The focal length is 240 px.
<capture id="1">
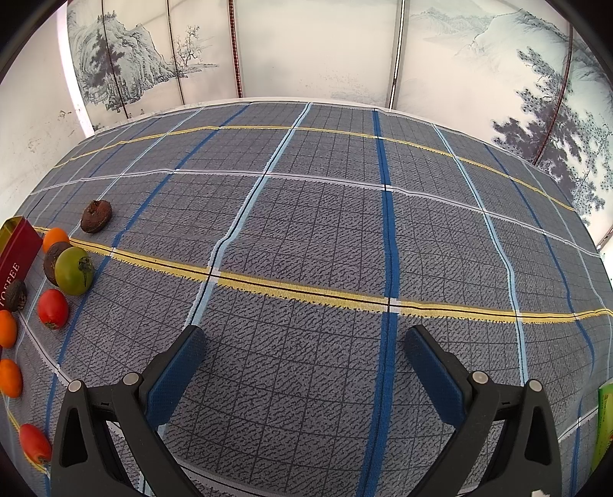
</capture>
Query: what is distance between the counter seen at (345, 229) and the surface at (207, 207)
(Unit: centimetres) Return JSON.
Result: {"result_cm": 10.8}
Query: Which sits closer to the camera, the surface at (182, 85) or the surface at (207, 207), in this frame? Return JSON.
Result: {"result": "surface at (207, 207)"}
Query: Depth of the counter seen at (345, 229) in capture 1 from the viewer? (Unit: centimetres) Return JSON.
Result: {"result_cm": 15.7}
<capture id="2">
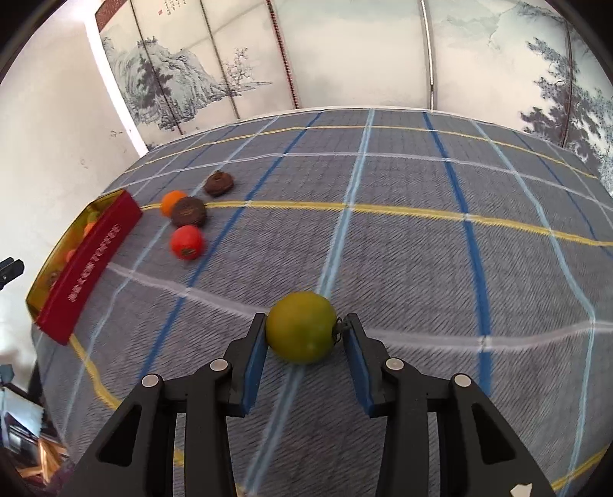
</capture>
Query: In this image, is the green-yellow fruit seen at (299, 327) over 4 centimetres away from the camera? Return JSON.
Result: {"result": true}
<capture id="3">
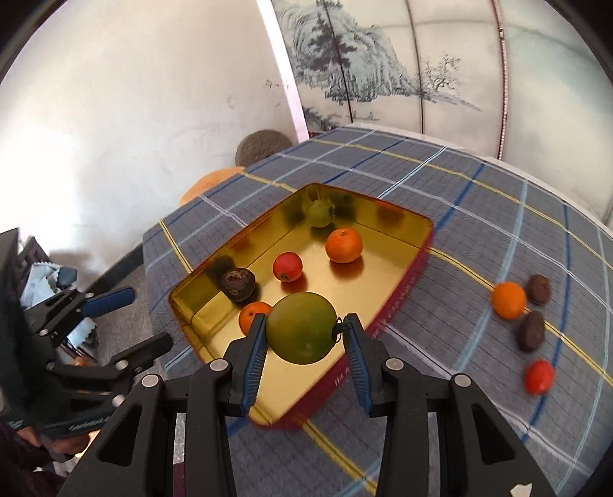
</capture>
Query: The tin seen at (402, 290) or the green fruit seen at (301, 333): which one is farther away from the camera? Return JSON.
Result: {"result": "tin"}
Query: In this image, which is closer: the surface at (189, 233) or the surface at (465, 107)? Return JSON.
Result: {"result": "surface at (189, 233)"}
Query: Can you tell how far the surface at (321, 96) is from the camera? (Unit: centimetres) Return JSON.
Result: {"result_cm": 132.5}
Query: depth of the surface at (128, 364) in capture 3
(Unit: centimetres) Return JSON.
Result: {"result_cm": 11.2}
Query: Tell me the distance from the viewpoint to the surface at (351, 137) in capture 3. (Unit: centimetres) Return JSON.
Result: {"result_cm": 54.7}
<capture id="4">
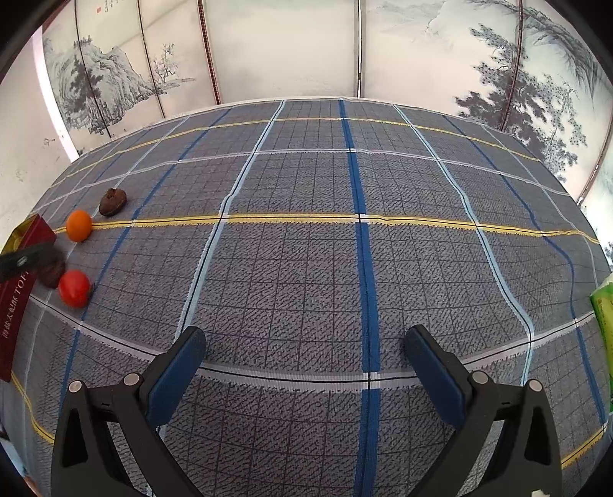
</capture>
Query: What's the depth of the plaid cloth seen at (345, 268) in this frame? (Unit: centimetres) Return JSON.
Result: {"result_cm": 14.2}
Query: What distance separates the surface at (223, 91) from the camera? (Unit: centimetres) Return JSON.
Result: {"result_cm": 65.1}
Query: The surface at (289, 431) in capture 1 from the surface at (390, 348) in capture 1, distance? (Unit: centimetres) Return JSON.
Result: {"result_cm": 6.4}
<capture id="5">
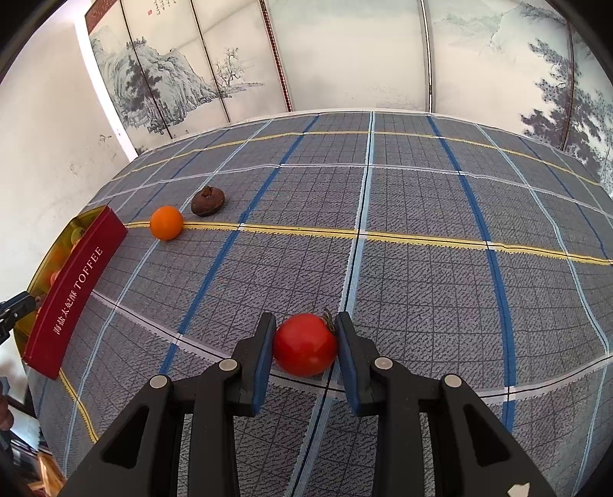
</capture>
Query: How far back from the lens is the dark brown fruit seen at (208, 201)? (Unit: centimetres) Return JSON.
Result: {"result_cm": 21.9}
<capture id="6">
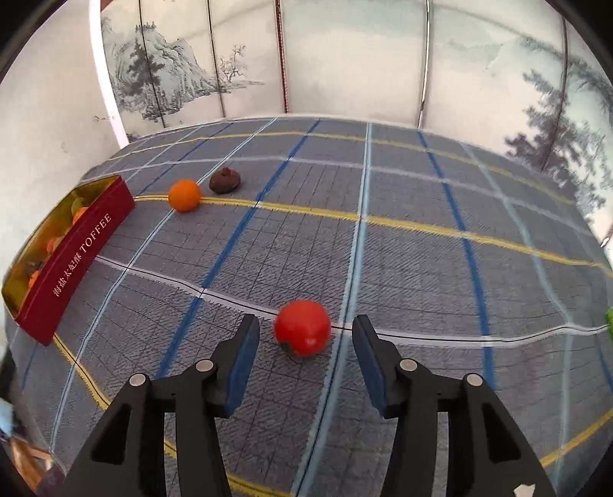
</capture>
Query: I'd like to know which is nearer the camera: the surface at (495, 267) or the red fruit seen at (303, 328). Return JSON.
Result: {"result": "red fruit seen at (303, 328)"}
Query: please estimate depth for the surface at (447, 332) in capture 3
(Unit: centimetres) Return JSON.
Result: {"result_cm": 17.8}
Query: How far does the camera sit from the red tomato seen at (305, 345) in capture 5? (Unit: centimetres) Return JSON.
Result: {"result_cm": 9.6}
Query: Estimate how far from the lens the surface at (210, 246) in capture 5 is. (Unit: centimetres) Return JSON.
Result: {"result_cm": 19.6}
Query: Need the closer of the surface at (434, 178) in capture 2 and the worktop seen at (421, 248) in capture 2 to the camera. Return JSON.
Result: {"result": "worktop seen at (421, 248) in capture 2"}
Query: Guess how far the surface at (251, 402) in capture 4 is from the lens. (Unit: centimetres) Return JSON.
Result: {"result_cm": 9.8}
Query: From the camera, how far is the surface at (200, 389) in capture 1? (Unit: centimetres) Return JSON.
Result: {"result_cm": 9.6}
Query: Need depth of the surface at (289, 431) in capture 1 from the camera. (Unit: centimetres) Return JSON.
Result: {"result_cm": 8.6}
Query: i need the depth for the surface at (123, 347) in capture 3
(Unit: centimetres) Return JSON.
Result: {"result_cm": 102.1}
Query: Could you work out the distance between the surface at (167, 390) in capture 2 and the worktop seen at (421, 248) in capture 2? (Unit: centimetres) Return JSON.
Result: {"result_cm": 16.8}
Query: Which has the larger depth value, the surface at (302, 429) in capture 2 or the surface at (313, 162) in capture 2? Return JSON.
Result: {"result": "surface at (313, 162) in capture 2"}
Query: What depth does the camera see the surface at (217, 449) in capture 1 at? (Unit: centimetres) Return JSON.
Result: {"result_cm": 7.8}
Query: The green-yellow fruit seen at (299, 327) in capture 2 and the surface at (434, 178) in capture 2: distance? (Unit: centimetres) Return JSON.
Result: {"result_cm": 20.8}
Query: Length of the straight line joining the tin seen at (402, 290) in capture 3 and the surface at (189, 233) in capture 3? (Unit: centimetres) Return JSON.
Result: {"result_cm": 35.9}
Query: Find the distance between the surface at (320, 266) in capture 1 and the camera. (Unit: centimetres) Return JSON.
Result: {"result_cm": 14.0}
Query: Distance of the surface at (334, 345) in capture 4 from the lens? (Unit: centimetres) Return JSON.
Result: {"result_cm": 11.5}
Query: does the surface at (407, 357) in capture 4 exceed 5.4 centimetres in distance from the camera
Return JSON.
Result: {"result": true}
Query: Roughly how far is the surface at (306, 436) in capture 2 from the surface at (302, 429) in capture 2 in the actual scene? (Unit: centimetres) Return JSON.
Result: {"result_cm": 0.5}
